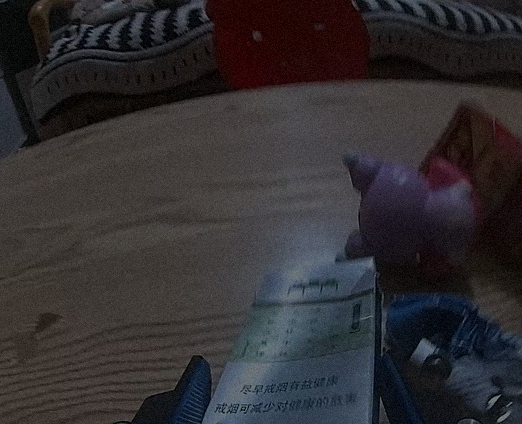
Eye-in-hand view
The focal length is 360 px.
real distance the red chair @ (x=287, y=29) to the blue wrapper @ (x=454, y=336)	0.67 m
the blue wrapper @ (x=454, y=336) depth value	0.12 m
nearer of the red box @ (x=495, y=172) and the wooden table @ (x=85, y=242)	The red box
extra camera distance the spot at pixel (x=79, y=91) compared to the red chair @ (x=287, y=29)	0.23 m
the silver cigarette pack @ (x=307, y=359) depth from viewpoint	0.12 m
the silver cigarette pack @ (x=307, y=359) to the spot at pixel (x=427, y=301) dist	0.06 m
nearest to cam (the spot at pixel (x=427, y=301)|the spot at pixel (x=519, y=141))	The spot at pixel (x=427, y=301)
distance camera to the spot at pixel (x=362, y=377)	0.10 m
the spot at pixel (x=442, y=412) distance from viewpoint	0.07 m
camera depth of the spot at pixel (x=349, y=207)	0.23 m
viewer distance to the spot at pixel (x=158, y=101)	0.92 m
